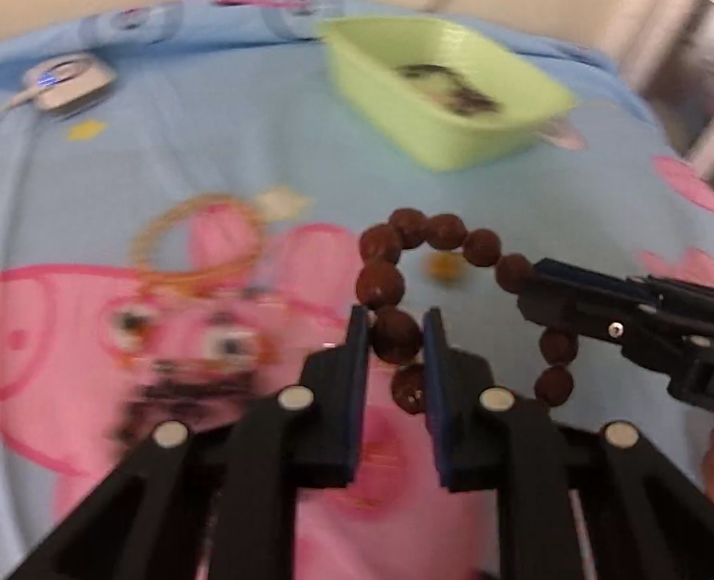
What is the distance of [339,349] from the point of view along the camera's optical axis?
9.9 centimetres

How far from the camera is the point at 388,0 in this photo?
356 mm

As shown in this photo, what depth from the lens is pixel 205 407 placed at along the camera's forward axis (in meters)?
0.15

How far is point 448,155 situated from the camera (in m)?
0.25

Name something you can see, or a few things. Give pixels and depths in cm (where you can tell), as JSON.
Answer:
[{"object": "brown bracelet", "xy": [388, 281]}, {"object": "blue sheet", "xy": [269, 152], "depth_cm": 24.1}]

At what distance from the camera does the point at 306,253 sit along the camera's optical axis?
0.21m

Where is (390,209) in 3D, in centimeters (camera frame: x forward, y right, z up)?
(23.6, 1.9, 4.7)

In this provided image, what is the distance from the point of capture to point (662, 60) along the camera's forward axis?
474 millimetres

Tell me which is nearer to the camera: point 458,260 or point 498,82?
point 458,260

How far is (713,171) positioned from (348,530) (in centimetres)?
68.4

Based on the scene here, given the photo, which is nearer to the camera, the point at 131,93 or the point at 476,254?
the point at 476,254

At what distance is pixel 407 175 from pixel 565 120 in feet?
0.81

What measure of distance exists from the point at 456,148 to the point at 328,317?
0.14m

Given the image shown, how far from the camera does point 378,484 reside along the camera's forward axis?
15.1 cm

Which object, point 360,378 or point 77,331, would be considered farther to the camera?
point 77,331

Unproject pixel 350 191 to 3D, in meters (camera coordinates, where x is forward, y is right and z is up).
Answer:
(0.237, -0.004, 0.058)

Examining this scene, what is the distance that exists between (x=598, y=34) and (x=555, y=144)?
0.40 meters

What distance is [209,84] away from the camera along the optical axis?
0.27 metres
